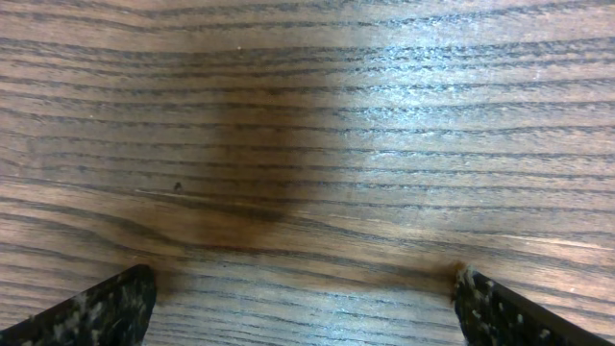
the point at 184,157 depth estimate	86 mm
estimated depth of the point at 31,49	81 mm
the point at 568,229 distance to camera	89 mm
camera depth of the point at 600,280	92 mm
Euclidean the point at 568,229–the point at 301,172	79 mm
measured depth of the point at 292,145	85 mm
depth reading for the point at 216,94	83 mm
